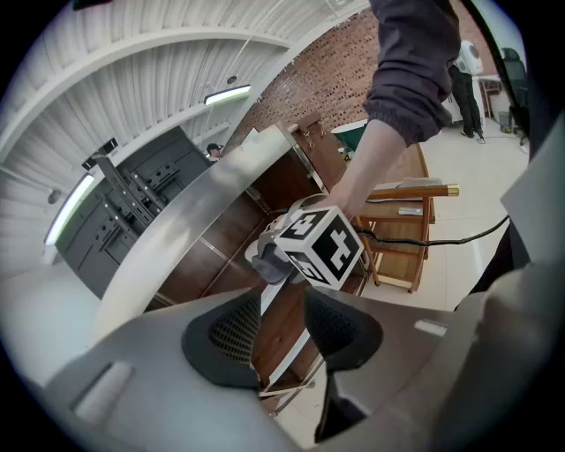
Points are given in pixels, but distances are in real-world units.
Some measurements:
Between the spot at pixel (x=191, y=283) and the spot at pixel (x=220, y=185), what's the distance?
Around 58.1 centimetres.

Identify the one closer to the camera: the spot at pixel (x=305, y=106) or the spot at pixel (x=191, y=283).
The spot at pixel (x=191, y=283).

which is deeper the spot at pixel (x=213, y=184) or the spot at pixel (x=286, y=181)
The spot at pixel (x=286, y=181).

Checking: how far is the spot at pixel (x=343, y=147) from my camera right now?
Around 235.5 centimetres.

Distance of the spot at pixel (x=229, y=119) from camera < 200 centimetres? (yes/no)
No.

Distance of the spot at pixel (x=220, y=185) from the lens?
Around 24.1 centimetres.

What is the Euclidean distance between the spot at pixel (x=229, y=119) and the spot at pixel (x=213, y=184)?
Around 507.5 centimetres.

